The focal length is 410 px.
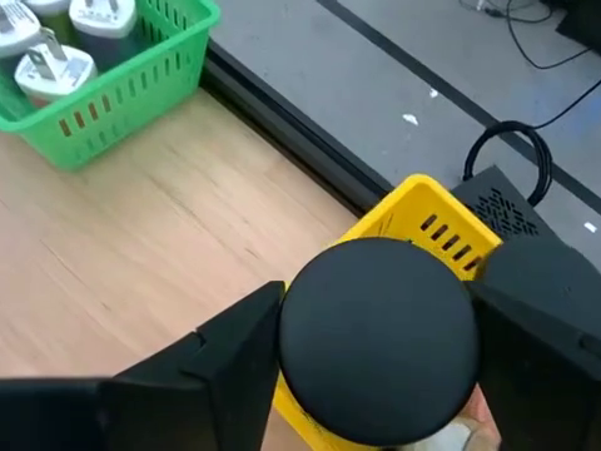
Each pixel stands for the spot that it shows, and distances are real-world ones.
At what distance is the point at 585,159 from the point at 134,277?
159.4cm

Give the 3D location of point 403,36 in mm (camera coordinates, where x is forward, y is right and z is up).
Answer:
(1541, 403, 732)

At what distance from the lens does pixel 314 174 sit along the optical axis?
23.6cm

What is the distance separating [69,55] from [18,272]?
10.7cm

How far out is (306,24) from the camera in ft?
4.728

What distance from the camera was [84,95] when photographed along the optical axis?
0.175m

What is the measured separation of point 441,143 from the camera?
51.89 inches

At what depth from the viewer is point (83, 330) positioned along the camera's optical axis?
0.623ft

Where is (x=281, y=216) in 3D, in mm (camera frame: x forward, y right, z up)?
(227, -10, 5)

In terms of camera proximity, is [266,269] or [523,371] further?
[266,269]

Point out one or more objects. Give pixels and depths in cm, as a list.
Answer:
- black round roll [380,322]: 8.2 cm
- yellow tray [432,232]: 19.0 cm

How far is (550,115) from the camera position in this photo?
1454mm

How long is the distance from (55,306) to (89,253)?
0.028 m

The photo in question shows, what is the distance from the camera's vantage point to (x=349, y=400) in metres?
0.078

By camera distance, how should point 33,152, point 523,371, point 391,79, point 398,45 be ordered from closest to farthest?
point 523,371
point 33,152
point 391,79
point 398,45

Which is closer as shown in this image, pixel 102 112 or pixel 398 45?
pixel 102 112

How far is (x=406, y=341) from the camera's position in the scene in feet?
0.264

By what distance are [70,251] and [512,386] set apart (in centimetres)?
20.0
